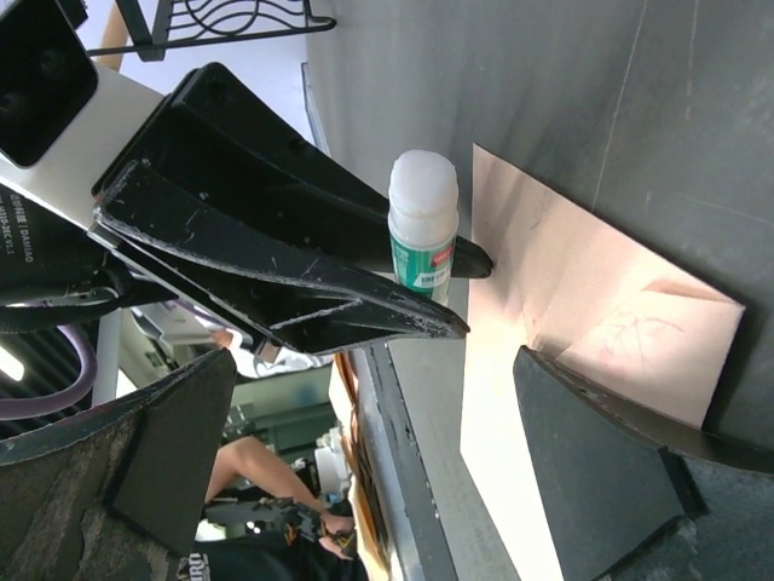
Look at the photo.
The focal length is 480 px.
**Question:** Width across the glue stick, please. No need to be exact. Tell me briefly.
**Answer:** The glue stick has a width of 2 cm.

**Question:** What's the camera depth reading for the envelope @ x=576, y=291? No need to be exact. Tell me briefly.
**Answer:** The camera depth at the envelope @ x=576, y=291 is 12 cm.

